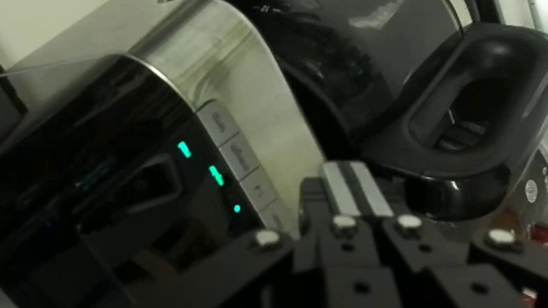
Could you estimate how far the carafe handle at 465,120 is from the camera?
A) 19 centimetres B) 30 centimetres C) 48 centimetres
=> B
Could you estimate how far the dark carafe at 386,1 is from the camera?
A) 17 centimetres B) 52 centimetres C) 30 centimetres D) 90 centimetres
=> C
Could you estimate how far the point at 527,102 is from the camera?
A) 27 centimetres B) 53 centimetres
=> A
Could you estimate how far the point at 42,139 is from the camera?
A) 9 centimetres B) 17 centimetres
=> B
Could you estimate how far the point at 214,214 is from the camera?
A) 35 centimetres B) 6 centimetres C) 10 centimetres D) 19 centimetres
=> D
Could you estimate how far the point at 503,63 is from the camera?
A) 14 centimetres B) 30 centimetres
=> B
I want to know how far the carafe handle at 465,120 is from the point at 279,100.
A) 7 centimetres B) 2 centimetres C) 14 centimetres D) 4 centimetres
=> C
